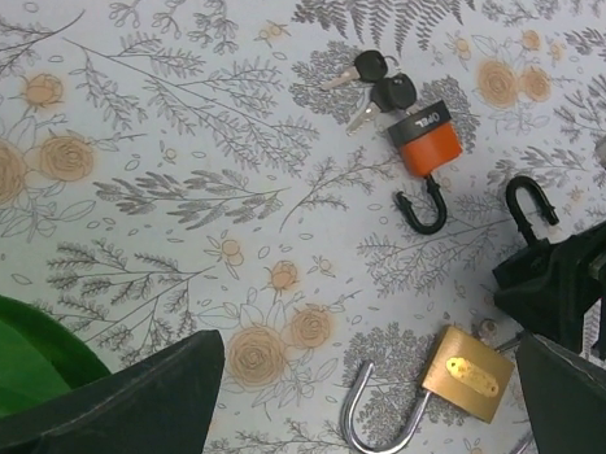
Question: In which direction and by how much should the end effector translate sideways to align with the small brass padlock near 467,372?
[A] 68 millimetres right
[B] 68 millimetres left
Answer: [A]

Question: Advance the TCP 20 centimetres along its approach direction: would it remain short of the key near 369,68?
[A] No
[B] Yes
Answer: [B]

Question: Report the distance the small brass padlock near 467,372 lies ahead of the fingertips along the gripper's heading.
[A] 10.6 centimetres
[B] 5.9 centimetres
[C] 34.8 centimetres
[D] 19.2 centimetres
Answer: [A]

